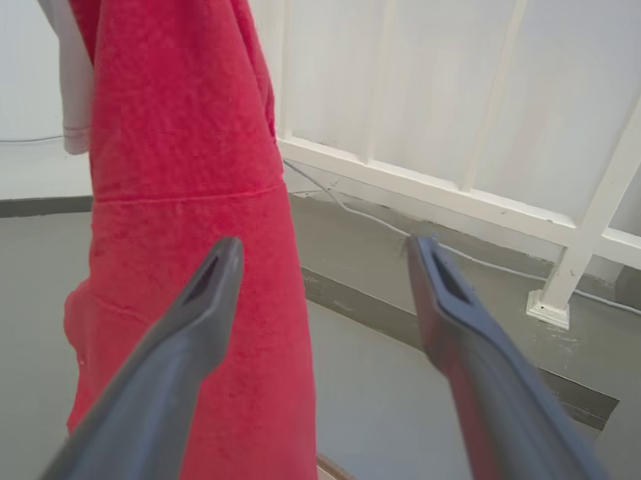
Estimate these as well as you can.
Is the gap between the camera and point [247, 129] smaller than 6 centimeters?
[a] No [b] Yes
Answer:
a
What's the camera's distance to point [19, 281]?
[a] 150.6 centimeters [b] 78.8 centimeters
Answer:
b
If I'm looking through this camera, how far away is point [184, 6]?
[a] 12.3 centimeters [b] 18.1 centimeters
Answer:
a
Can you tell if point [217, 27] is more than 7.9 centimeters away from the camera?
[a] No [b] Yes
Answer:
b
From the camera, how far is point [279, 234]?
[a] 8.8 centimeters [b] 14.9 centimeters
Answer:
b
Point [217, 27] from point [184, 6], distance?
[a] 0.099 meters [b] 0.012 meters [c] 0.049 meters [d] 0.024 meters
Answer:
b
